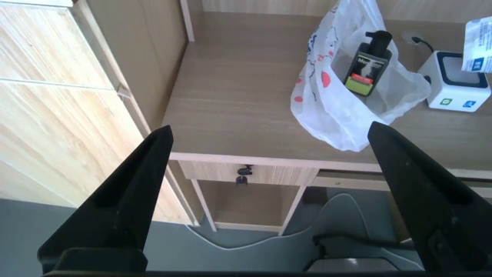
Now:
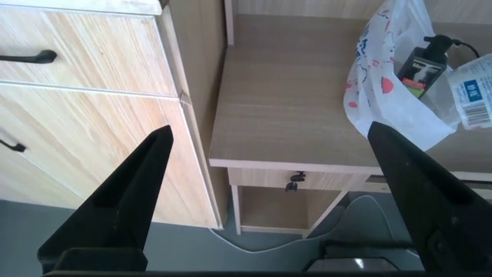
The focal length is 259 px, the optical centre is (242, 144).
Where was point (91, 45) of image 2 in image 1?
[18, 37]
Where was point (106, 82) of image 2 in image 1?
[43, 75]
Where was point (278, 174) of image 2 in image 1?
[228, 167]
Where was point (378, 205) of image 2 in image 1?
[356, 204]
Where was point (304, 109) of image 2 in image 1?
[255, 104]
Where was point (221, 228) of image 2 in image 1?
[196, 224]
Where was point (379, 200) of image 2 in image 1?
[356, 198]
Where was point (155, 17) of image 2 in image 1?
[69, 9]
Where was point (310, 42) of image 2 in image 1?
[271, 39]
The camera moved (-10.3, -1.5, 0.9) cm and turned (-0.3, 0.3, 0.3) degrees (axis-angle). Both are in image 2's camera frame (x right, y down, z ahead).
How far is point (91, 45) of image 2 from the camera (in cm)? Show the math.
In image 1: (18, 37)
Lens distortion: small
Without the rotation = (18, 37) rotated by (0.3, -0.3, -0.3) degrees = (15, 36)
Parallax in x = 15 - 91 = -76 px
Pixels from centre = 15 - 242 = -227 px
Depth = (focal length · move right - pixels from centre · move ahead) / parallax = (259 · (-10.3) - (-227) · 0.9) / (-76) = (-2667.7 - (-204.3)) / (-76) = -2463.4 / (-76) = 32.4 cm
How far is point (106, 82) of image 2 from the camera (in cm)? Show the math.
In image 1: (43, 75)
Lens distortion: small
Without the rotation = (43, 75) rotated by (0.3, -0.3, -0.3) degrees = (40, 74)
Parallax in x = 40 - 106 = -66 px
Pixels from centre = 40 - 242 = -202 px
Depth = (focal length · move right - pixels from centre · move ahead) / parallax = (259 · (-10.3) - (-202) · 0.9) / (-66) = (-2667.7 - (-181.8)) / (-66) = -2485.9 / (-66) = 37.7 cm
